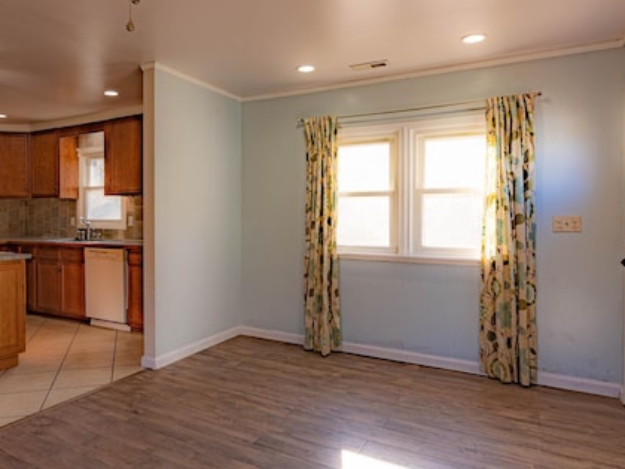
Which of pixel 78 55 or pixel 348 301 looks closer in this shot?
pixel 78 55

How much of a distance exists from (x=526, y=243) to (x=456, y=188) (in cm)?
67

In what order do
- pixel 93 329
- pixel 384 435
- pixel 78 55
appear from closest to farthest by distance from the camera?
1. pixel 384 435
2. pixel 78 55
3. pixel 93 329

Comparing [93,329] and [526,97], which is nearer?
[526,97]

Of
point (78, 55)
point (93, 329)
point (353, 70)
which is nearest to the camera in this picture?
point (78, 55)

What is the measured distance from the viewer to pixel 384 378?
12.0ft

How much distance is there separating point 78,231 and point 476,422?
5096mm

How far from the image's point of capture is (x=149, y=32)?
292 centimetres

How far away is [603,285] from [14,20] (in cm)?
437

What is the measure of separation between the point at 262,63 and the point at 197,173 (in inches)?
45.5

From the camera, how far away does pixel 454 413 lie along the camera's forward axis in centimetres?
309

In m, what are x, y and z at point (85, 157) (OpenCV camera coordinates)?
(-3.04, -1.03, 5.70)

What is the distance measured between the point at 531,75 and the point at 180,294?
131 inches

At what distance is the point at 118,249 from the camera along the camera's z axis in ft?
15.7

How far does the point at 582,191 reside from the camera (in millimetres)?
3532

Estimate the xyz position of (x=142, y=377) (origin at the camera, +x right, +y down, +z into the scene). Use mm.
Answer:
(-1348, 1123, 3460)

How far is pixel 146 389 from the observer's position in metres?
3.23

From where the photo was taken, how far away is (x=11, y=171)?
18.4 ft

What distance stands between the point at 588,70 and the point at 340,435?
306 cm

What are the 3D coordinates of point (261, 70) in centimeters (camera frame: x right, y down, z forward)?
(-45, -141, 381)

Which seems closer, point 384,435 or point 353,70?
point 384,435

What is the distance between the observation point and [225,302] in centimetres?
453

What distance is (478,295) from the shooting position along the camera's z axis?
382 cm
